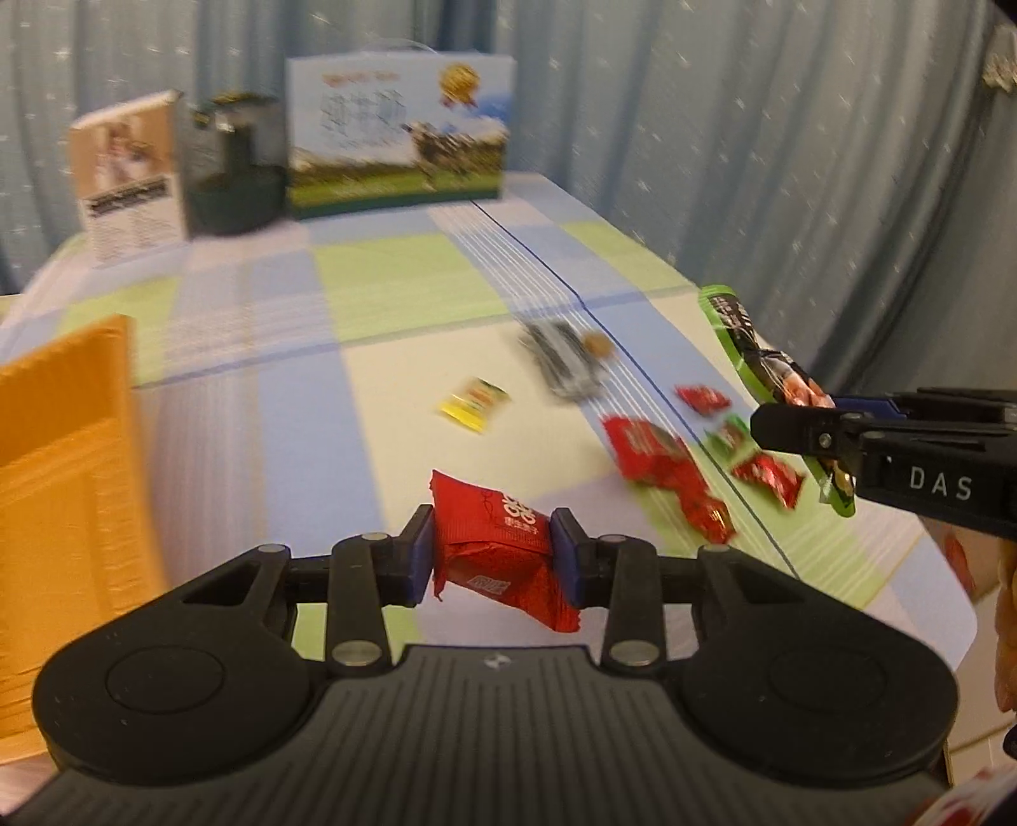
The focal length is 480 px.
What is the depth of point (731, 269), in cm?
101.9
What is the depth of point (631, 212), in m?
0.849
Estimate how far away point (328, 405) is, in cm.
30.5
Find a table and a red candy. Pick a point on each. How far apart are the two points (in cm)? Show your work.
Table: at (395, 280), depth ≈ 42.6 cm
Red candy: at (493, 550), depth ≈ 13.2 cm
Offset in the image plane ≈ 18.2 cm
Depth offset = 42.6 − 13.2 = 29.4 cm
Total distance = √(offset in the image plane² + depth offset²) = √(18.2² + 29.4²) = 34.6 cm
